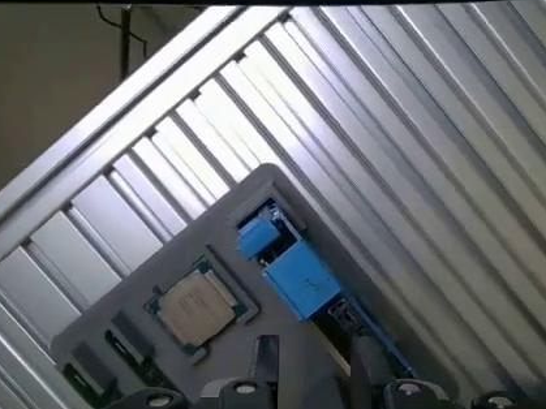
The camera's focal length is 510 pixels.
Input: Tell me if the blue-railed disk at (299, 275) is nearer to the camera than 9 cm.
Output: No
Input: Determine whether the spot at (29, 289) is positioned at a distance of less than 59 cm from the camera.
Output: Yes
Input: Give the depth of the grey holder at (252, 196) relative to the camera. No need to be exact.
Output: About 35 cm
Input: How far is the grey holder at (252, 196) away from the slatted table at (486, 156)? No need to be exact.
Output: About 17 cm
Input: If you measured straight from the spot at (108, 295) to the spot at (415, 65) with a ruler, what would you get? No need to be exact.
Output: About 27 cm
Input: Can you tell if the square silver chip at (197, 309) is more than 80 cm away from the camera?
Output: No
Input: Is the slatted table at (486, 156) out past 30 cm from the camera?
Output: Yes
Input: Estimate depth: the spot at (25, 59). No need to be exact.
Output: About 118 cm
